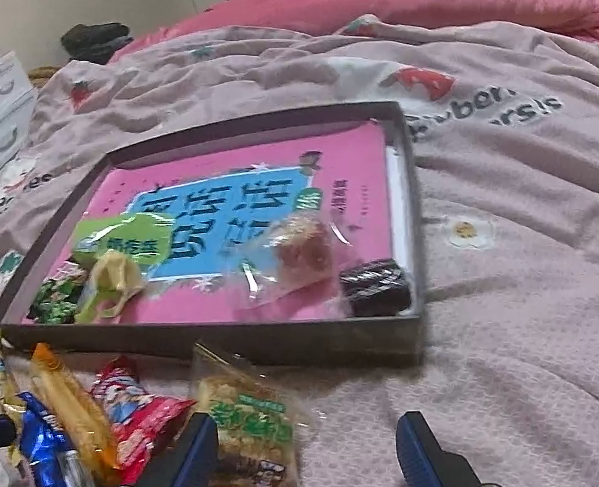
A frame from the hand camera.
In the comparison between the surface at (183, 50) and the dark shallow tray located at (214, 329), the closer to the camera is the dark shallow tray located at (214, 329).
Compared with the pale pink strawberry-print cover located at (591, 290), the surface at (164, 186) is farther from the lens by 18.7 centimeters.
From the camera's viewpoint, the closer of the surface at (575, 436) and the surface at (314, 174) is the surface at (575, 436).
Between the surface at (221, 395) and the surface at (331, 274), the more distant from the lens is the surface at (331, 274).
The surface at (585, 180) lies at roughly 20.9 centimeters from the camera.
